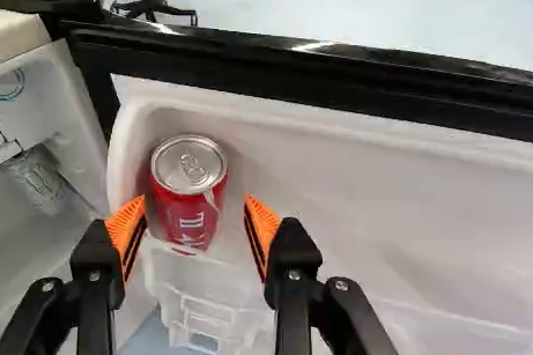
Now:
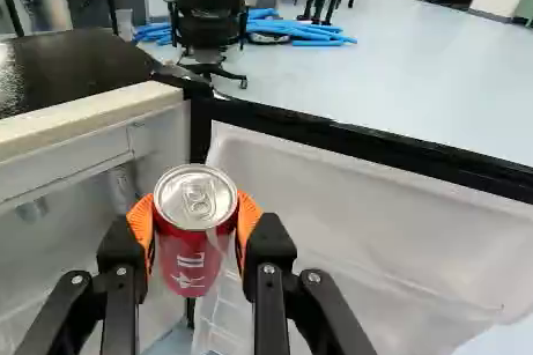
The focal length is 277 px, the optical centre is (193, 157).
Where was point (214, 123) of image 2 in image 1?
[115, 79]
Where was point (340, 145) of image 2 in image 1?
[361, 94]
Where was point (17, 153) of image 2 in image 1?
out of view
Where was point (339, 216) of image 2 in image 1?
[350, 210]
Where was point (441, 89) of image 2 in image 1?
[398, 3]
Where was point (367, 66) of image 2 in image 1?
out of view
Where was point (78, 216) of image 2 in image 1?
out of view
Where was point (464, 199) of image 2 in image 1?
out of view
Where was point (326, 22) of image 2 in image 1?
out of view
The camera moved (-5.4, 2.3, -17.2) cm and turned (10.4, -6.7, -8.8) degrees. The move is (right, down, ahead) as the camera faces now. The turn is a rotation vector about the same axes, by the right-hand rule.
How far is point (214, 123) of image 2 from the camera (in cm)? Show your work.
In image 1: (115, 79)
Lens distortion: small
Without the rotation = (115, 79) rotated by (-10.4, 6.7, 8.8) degrees = (159, 124)
Parallax in x = 159 − 214 = -55 px
Pixels from centre = 159 − 193 = -34 px
Depth = (focal length × move right − pixels from centre × move ahead) / parallax = (277 × (-5.4) − (-34) × (-17.2)) / (-55) = (-1495.8 − 584.8) / (-55) = -2080.6 / (-55) = 37.8 cm
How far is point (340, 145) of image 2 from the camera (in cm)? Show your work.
In image 1: (361, 94)
Lens distortion: small
Without the rotation = (361, 94) rotated by (-10.4, 6.7, 8.8) degrees = (410, 173)
Parallax in x = 410 − 340 = 70 px
Pixels from centre = 410 − 193 = 217 px
Depth = (focal length × move right − pixels from centre × move ahead) / parallax = (277 × (-5.4) − 217 × (-17.2)) / 70 = (-1495.8 − (-3732.4)) / 70 = 2236.6 / 70 = 32.0 cm
